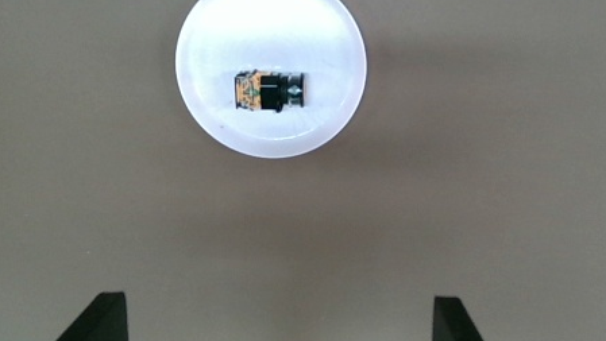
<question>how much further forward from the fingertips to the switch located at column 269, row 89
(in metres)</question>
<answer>0.349</answer>
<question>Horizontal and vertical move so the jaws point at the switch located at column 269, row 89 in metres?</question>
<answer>0.034 to the left, 0.048 up</answer>
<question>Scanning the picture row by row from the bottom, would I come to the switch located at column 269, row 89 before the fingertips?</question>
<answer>no</answer>
